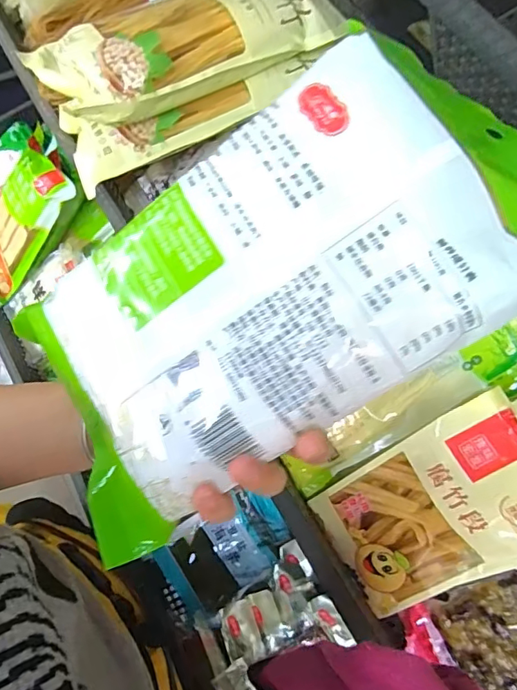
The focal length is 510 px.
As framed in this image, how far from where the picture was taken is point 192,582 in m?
0.673

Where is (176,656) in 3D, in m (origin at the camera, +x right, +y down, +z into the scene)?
(-0.114, 0.420, 0.637)

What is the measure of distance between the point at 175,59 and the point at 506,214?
1.381 ft

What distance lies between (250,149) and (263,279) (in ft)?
0.189

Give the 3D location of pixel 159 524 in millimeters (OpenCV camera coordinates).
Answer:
(-52, 92, 244)

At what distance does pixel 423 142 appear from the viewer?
21.0 cm

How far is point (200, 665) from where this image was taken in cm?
62.6

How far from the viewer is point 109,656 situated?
0.308m

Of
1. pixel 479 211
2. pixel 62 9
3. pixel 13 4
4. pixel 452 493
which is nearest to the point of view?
pixel 479 211

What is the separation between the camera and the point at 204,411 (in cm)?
21.8

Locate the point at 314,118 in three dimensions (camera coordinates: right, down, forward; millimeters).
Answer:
(20, -91, 220)

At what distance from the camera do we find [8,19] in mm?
714

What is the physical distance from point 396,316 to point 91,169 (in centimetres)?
43.5

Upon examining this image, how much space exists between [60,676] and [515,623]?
0.390m

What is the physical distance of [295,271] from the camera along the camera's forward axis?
211 mm

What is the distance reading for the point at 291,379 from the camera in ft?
0.689

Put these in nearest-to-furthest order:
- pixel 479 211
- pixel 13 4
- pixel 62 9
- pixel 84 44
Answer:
pixel 479 211 → pixel 84 44 → pixel 62 9 → pixel 13 4

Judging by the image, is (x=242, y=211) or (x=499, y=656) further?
(x=499, y=656)

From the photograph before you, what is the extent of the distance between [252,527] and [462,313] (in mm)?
555

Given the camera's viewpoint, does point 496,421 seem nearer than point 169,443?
No

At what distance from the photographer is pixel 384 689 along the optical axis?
0.236 meters

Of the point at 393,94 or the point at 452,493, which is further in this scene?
the point at 452,493

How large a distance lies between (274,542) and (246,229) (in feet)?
1.818
